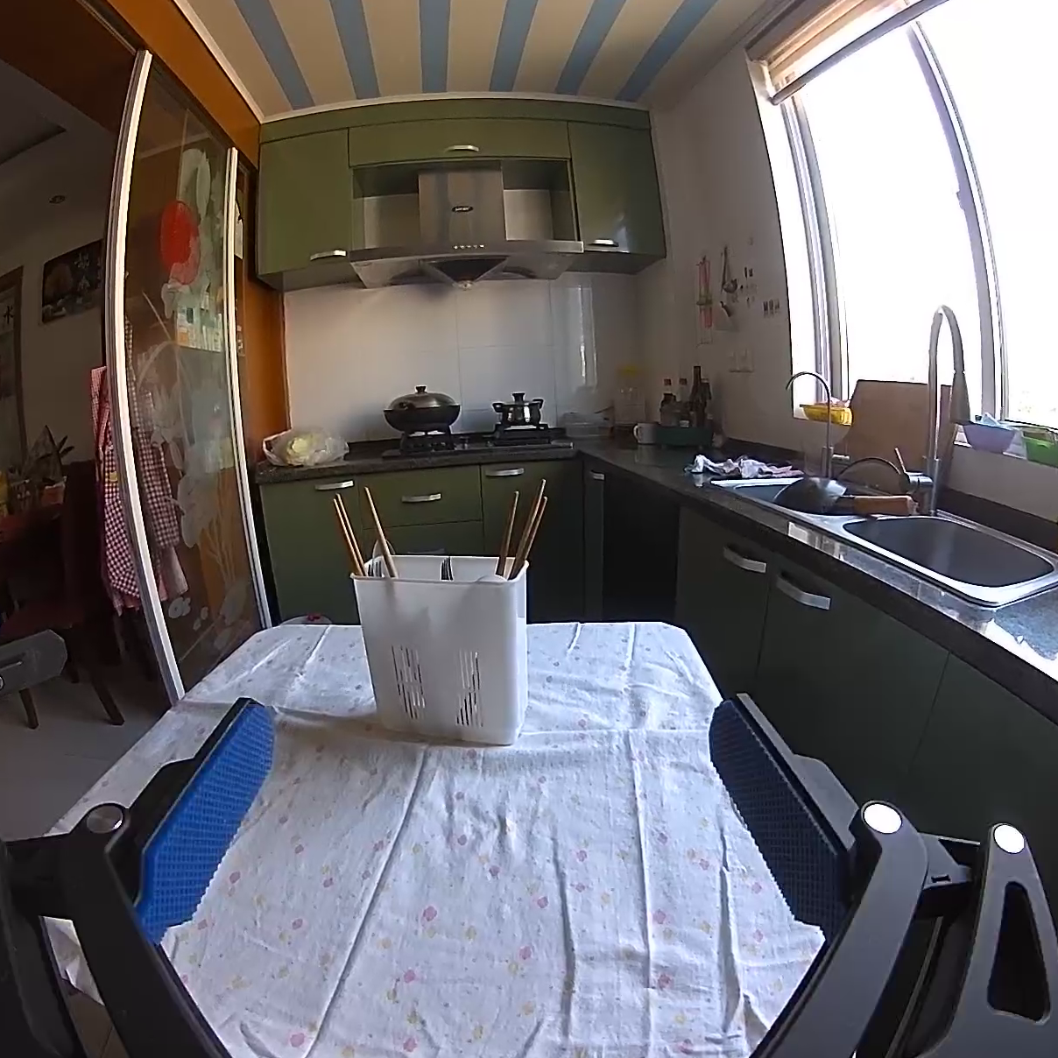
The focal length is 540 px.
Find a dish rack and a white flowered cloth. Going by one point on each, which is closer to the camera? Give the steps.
Dish rack: pixel (447, 645), depth ≈ 44.1 cm
White flowered cloth: pixel (555, 921), depth ≈ 27.6 cm
Compare the depths: 27.6 < 44.1
Answer: white flowered cloth
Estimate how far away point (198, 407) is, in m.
1.51
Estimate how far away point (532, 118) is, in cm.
174.2
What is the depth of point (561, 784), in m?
0.41
